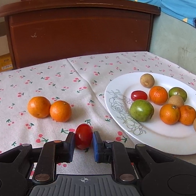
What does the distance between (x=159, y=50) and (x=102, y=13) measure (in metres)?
0.231

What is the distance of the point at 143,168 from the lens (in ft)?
0.240

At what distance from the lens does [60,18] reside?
32.3 centimetres

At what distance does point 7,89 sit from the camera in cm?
24.5

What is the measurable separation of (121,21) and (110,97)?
0.941ft

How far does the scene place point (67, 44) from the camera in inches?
14.51

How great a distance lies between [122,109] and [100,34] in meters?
0.273

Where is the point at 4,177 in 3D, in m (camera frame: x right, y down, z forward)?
(-0.044, 0.038, 0.051)

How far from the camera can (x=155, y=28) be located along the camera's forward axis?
1.437 ft

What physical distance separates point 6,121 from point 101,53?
329 mm

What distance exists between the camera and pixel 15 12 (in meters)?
0.260

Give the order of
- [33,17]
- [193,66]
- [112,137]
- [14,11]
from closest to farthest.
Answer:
[112,137], [14,11], [33,17], [193,66]

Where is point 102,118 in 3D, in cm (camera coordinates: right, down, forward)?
(0.6, 2.8, 19.7)

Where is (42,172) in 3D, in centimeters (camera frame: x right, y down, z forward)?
(-2.7, 3.6, 6.1)

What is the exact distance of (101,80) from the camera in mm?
284

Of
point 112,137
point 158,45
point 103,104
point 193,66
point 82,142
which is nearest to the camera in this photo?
point 82,142

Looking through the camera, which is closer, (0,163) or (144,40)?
(0,163)

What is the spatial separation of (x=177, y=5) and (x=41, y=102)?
0.448 m

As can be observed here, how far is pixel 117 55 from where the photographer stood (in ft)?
1.322

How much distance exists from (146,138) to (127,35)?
360 mm

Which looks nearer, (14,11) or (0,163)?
(0,163)

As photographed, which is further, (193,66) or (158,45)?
(158,45)

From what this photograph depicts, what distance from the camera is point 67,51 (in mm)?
380
